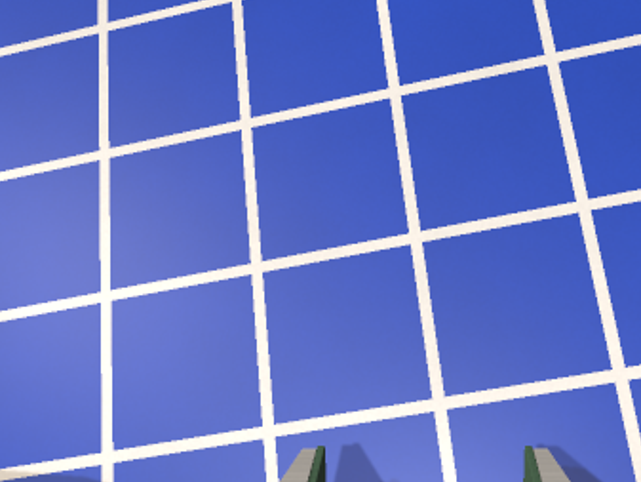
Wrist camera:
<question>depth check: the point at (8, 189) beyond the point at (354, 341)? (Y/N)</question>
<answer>Y.</answer>
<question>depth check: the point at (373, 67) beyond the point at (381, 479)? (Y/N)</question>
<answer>Y.</answer>
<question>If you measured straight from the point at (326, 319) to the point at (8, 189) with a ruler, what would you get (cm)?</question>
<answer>8.2</answer>
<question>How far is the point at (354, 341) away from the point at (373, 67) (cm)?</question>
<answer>6.0</answer>
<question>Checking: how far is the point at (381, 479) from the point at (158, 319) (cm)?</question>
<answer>5.7</answer>
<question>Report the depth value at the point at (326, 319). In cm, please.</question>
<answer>15.9</answer>
